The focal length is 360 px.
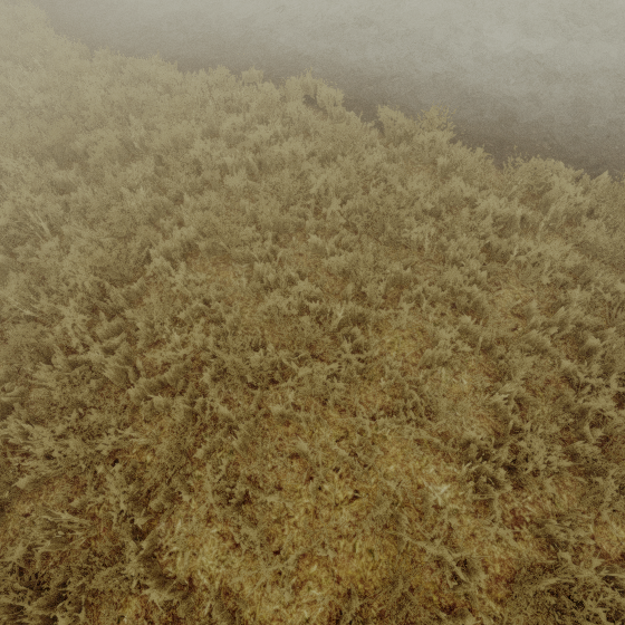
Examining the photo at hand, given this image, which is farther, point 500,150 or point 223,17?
point 223,17

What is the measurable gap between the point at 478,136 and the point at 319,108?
299cm

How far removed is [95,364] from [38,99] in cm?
614

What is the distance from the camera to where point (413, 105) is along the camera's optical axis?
6806 millimetres

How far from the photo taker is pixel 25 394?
4.14m

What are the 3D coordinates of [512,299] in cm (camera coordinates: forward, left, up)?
(457, -252, 18)

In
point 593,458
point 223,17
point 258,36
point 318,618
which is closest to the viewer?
point 318,618

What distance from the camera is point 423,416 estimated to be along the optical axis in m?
3.76

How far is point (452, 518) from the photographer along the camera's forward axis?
3.31 meters

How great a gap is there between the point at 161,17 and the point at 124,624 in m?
12.9

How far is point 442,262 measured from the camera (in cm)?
448

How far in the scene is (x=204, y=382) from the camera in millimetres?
4002

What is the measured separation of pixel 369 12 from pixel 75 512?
1199 cm

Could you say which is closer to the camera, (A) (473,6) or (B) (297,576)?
(B) (297,576)

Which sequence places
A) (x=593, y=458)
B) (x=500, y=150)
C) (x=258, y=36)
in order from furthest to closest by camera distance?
(x=258, y=36)
(x=500, y=150)
(x=593, y=458)

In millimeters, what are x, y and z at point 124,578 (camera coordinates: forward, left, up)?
(3105, 1597, -2242)

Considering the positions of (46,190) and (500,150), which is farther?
(500,150)

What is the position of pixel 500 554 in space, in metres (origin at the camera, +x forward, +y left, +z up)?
(3.32, -1.66, -2.12)

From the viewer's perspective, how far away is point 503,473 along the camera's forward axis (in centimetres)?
329

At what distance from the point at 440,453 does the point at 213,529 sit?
233 cm

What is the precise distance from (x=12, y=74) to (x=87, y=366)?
797 cm

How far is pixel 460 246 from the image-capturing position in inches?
186

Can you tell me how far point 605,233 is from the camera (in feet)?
15.5
